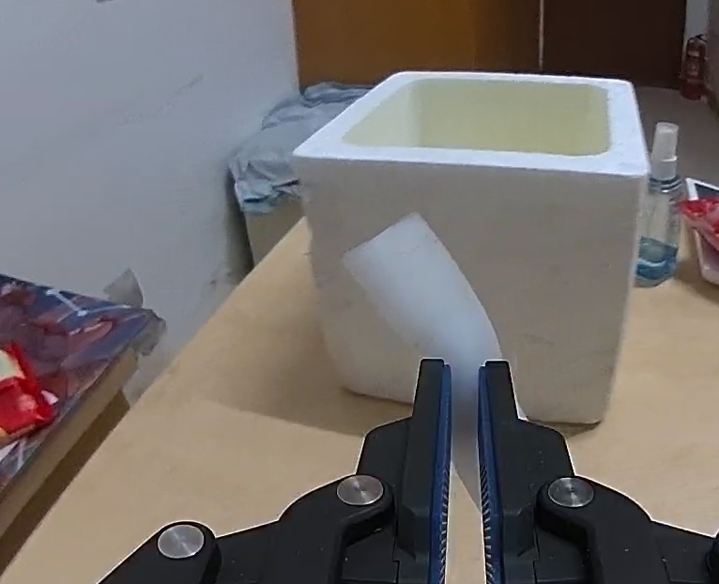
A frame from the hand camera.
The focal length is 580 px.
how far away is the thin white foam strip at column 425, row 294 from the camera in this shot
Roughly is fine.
0.13 m.
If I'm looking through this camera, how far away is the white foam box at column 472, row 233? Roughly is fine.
0.27 m.
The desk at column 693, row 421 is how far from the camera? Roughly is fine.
0.30 m.
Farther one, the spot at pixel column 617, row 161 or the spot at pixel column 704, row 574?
The spot at pixel column 617, row 161.
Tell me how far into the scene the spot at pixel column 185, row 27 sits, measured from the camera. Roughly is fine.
1.25 m.
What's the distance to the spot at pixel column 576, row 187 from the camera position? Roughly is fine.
0.24 m.
